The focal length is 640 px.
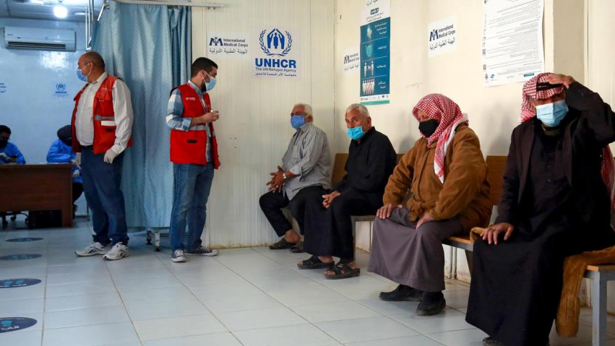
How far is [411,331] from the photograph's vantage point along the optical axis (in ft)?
10.4

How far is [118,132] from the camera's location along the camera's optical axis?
17.0 feet

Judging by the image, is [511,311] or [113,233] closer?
[511,311]

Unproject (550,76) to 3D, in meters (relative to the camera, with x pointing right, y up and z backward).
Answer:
(1.09, 0.43, -2.85)

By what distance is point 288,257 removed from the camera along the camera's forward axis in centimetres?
536

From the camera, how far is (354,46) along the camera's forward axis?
575 centimetres

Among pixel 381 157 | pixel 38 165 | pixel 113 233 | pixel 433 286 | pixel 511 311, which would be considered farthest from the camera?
pixel 38 165

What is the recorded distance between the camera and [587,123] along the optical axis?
8.97 feet

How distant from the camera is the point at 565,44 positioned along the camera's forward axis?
3.51m

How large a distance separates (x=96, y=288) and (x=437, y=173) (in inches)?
92.0

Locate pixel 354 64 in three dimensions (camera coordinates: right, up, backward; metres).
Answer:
(0.43, 0.98, -5.76)

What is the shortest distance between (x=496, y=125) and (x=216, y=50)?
275 centimetres

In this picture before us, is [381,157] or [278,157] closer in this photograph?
[381,157]

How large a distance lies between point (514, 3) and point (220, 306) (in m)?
2.49

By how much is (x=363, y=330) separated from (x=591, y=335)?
1.11 m

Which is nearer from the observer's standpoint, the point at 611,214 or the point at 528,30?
the point at 611,214

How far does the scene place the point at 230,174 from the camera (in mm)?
5794

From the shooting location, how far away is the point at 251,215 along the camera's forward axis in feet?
19.4

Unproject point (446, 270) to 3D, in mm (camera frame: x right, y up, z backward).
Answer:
(996, -701, -4559)

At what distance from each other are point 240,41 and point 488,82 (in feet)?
8.37

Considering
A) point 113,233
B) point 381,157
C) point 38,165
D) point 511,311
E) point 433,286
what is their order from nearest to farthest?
1. point 511,311
2. point 433,286
3. point 381,157
4. point 113,233
5. point 38,165

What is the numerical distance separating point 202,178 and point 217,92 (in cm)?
85

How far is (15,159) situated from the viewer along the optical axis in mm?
7889
